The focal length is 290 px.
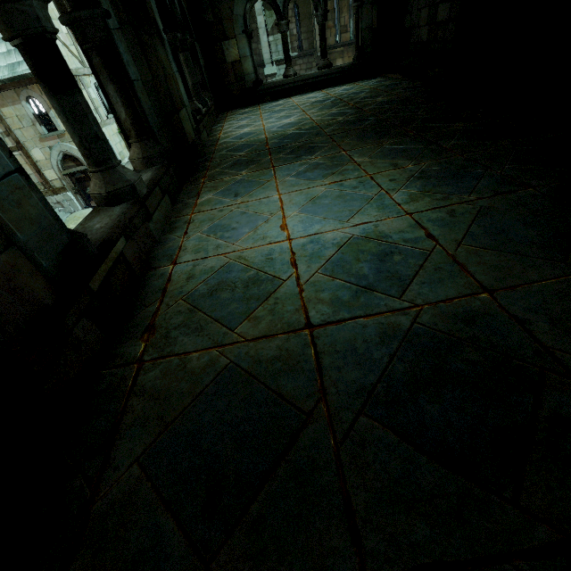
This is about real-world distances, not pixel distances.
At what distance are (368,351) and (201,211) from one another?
2.17 meters

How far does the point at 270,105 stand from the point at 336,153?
503 centimetres

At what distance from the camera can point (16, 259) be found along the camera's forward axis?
45.8 inches

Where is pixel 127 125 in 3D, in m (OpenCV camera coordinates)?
(-1.52, -1.54, 2.75)

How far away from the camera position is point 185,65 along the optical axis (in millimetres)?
5727

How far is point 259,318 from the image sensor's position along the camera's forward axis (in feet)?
4.95

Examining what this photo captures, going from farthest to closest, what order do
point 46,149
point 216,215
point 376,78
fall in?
point 46,149
point 376,78
point 216,215

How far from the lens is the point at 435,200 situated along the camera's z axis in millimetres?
2119

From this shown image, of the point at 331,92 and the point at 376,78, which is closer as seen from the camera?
the point at 331,92

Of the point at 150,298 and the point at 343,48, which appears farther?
the point at 343,48

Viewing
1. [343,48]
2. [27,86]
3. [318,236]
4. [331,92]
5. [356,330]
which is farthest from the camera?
[343,48]

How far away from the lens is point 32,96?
52.7ft

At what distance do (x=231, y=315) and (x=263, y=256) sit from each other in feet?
1.82

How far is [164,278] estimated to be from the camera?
1976mm

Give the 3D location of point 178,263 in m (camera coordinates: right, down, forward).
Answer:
(-0.78, -0.16, 2.10)

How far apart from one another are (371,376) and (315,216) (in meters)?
1.45

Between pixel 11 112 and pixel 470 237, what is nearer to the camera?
pixel 470 237

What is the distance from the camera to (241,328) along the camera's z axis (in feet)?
4.85

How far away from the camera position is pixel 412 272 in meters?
1.57

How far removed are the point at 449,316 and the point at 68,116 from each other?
8.42 ft

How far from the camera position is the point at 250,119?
6.30 m

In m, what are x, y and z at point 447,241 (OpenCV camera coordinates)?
(0.98, -0.27, 1.72)

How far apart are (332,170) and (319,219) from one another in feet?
3.42
